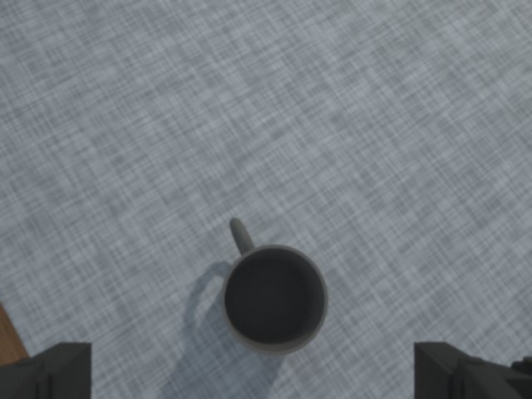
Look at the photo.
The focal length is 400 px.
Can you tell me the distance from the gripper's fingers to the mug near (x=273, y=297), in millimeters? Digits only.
280

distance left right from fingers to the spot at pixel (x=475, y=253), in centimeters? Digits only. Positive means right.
23.9

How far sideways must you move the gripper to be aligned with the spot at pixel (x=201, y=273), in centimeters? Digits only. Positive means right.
-5.9

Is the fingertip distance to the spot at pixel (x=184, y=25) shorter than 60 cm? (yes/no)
yes

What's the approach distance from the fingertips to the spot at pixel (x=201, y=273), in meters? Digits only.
0.280

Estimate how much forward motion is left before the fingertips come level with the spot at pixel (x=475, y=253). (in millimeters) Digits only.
311

